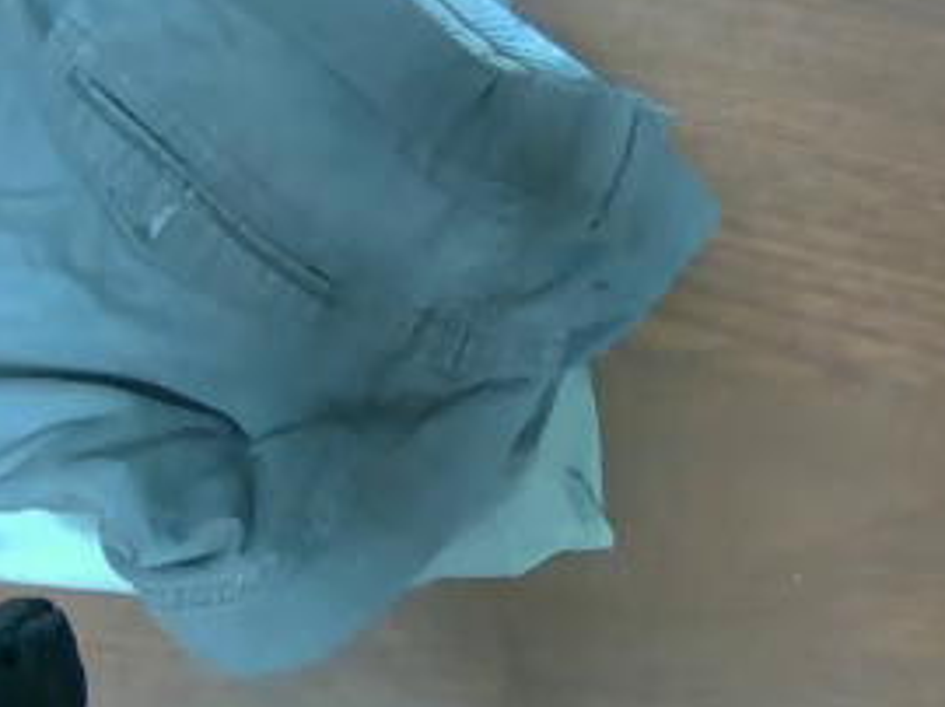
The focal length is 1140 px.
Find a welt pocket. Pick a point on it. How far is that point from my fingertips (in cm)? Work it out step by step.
Where the fingertips would meet: at (606, 656), depth ≈ 9.5 cm
Welt pocket: at (183, 194), depth ≈ 38.6 cm
Ahead = object depth − fingertip depth = 38.6 − 9.5 = 29.1 cm
Right of the fingertips ≈ -14.7 cm
Down from the fingertips ≈ -5.4 cm
Distance = √(ahead² + right² + down²) = √(29.1² + (-14.7)² + (-5.4)²) = 33.0 cm
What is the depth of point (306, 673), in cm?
39.9
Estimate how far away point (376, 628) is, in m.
0.41
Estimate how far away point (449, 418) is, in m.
0.37
